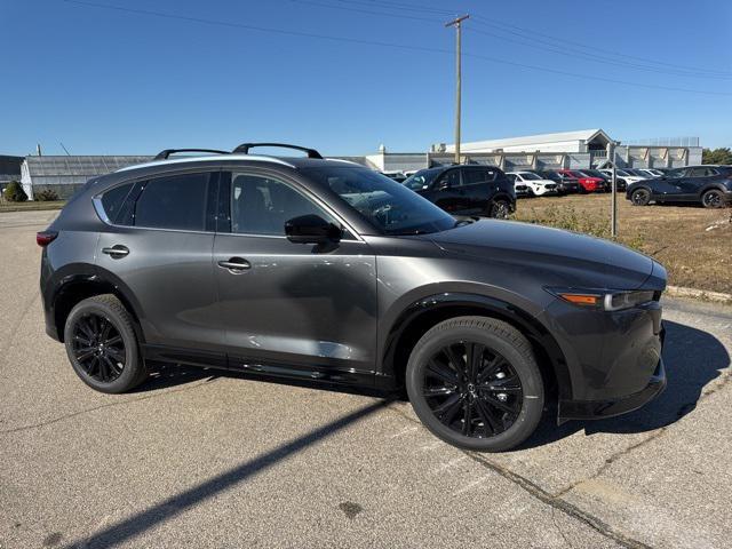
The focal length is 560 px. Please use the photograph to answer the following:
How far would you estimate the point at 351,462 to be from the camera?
3.22 metres

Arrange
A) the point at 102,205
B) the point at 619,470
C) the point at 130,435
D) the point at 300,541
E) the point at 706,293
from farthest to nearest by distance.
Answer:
1. the point at 706,293
2. the point at 102,205
3. the point at 130,435
4. the point at 619,470
5. the point at 300,541

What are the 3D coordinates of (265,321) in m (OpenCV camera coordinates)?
(-0.66, 0.31, 3.67)

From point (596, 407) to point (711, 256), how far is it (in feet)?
22.6

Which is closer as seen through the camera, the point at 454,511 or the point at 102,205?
the point at 454,511

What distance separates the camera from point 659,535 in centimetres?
251

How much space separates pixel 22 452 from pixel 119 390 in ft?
2.91

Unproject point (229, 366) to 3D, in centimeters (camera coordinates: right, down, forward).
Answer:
(-95, 64, 388)

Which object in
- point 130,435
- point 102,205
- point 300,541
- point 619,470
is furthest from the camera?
point 102,205

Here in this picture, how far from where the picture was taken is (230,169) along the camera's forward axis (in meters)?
3.89

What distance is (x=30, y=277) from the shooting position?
32.0ft

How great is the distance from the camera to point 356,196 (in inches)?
149

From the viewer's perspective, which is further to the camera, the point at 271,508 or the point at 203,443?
the point at 203,443

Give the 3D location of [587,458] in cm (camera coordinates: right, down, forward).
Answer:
(127, 105, 319)

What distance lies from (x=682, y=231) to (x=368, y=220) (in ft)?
34.5

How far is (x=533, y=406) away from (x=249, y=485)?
1611 millimetres

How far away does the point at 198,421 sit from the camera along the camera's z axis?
3.83 meters

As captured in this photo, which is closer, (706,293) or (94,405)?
(94,405)

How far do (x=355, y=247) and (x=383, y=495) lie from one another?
1.42m

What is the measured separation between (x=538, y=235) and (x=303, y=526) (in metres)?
2.39

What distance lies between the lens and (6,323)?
6.62 metres

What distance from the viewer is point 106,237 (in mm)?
4176

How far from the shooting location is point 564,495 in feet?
9.33
